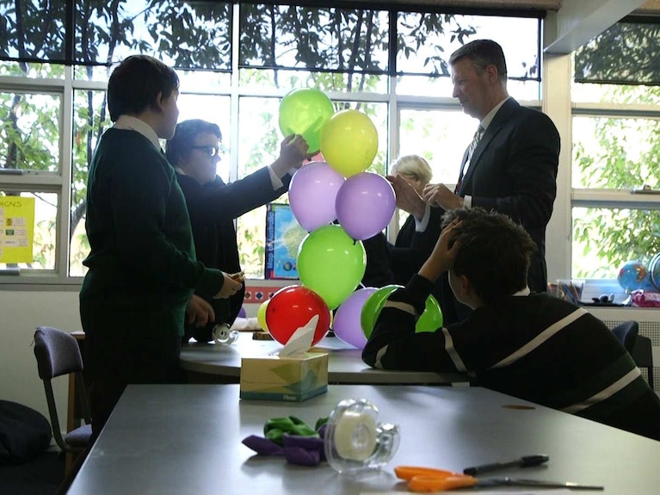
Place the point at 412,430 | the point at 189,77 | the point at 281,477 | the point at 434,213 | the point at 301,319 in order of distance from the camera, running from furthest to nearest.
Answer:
1. the point at 189,77
2. the point at 434,213
3. the point at 301,319
4. the point at 412,430
5. the point at 281,477

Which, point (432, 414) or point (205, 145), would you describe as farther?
point (205, 145)

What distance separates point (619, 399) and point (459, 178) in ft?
4.14

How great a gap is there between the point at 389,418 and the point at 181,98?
3.90 meters

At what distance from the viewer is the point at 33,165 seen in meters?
4.80

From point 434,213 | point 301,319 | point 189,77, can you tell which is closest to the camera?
point 301,319

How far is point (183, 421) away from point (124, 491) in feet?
1.33

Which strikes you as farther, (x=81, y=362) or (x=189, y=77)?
(x=189, y=77)

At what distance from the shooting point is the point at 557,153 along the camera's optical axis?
2348 mm

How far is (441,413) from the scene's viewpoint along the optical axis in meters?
1.30

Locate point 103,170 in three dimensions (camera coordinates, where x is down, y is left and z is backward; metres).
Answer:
(-0.18, 0.53, -1.86)

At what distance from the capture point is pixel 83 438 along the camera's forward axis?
265 cm

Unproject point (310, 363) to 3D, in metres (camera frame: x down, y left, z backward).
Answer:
(0.21, 0.04, -1.44)

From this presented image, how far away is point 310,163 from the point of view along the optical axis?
2.52 meters

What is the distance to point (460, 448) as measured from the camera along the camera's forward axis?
102 centimetres

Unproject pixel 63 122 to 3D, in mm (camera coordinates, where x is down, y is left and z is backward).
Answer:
(-747, 1596, -4792)

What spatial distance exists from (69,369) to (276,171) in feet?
3.21

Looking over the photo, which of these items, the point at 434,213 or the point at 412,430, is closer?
the point at 412,430

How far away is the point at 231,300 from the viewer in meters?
2.65

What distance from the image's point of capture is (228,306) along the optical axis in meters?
2.60

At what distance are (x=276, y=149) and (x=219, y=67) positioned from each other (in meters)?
0.60

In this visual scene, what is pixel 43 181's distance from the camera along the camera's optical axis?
15.6 feet

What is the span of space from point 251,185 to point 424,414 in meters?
1.24
